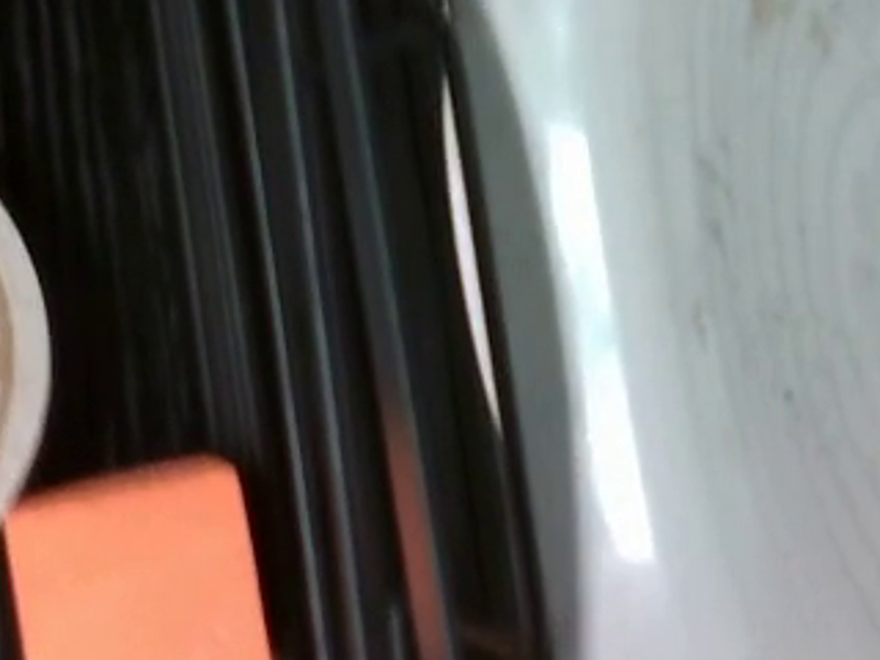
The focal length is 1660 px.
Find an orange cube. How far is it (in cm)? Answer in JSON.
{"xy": [133, 565], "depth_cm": 26.3}
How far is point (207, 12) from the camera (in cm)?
29.3
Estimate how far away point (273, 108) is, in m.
0.28
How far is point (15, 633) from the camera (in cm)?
28.1
